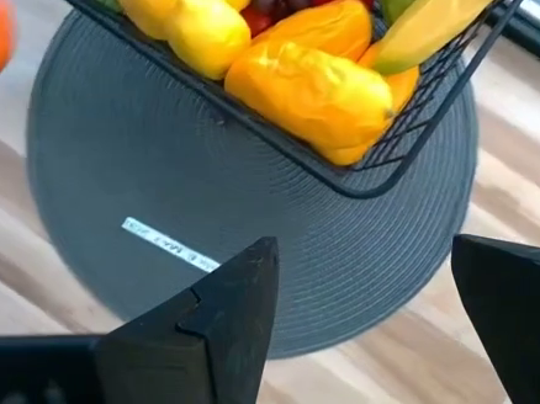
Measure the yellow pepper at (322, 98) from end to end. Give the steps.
True size ≈ 10.4 cm
Edges: (239, 57), (383, 129)
Size in the image = √((383 − 239)² + (129 − 57)²) = 161 px
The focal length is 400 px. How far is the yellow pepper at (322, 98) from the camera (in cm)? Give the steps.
Depth = focal length × true size / size in the image = 400 × 10.4 / 161 = 25.8 cm
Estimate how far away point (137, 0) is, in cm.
26.3
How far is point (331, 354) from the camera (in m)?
0.32
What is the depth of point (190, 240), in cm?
32.3
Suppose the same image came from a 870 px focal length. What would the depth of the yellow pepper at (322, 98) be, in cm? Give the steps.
Depth = focal length × true size / size in the image = 870 × 10.4 / 161 = 56.2 cm
